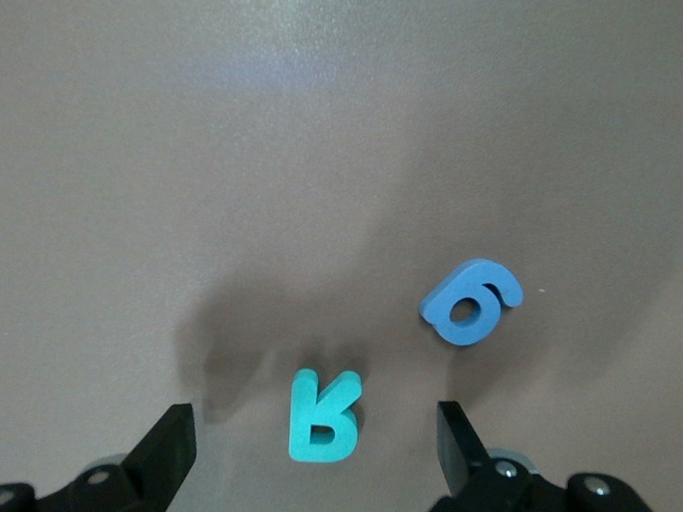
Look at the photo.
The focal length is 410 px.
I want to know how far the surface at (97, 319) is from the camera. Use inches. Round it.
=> It's roughly 6 in from the lens.
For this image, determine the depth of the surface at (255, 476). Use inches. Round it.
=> Roughly 6 in from the viewpoint.
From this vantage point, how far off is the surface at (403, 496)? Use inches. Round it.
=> Roughly 6 in from the viewpoint.
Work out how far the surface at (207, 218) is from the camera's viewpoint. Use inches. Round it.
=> Maybe 6 in.
